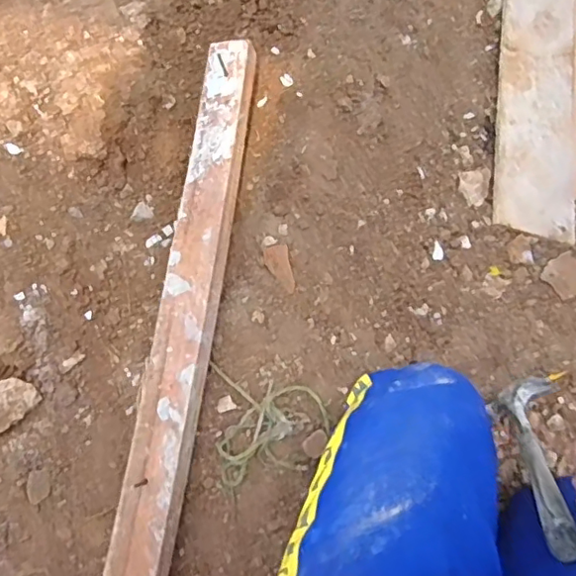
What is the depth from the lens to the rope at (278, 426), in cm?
67.2
